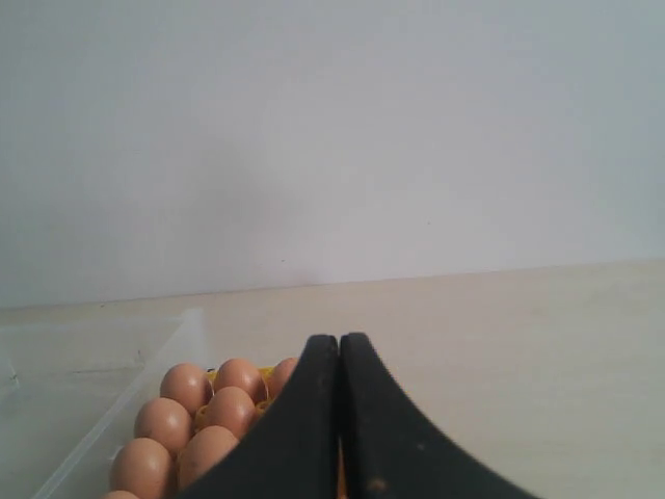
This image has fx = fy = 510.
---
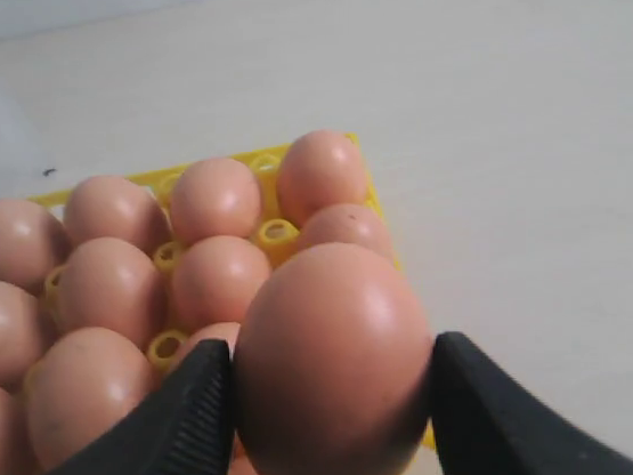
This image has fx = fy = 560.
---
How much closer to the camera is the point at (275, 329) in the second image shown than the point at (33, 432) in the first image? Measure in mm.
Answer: 369 mm.
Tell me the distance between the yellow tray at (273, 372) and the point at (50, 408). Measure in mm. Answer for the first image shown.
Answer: 256 mm.
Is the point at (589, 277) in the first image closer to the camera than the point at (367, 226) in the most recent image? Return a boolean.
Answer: False
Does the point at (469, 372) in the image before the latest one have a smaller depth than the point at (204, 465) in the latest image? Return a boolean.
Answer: False
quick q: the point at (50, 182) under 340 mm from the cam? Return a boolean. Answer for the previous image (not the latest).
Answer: False
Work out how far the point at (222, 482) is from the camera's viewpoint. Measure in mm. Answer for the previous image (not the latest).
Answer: 64 mm.
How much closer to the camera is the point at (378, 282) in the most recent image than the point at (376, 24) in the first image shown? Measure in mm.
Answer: 492 mm.
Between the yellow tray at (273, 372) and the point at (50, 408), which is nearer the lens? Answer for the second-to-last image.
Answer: The yellow tray at (273, 372).
